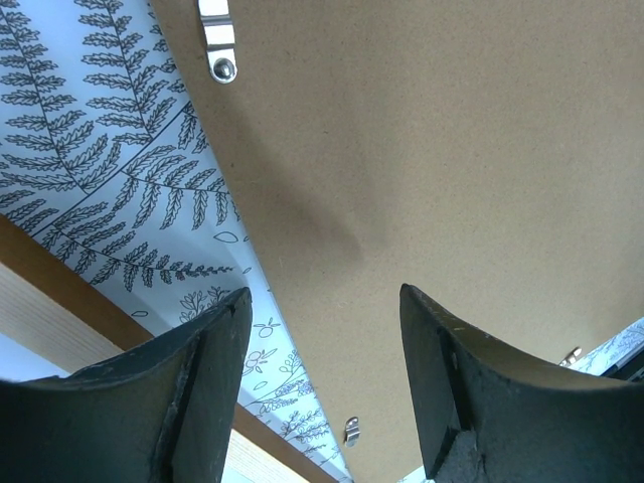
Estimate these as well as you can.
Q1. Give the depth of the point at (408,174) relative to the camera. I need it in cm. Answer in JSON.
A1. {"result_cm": 16.0}

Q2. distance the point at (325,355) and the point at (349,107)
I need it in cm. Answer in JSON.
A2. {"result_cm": 11.3}

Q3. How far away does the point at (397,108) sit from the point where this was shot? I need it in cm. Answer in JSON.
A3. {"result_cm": 14.3}

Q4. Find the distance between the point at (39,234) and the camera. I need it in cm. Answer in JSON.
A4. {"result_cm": 11.2}

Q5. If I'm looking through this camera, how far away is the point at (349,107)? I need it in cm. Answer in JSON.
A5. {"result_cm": 13.4}

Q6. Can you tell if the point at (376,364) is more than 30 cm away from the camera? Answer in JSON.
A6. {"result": false}

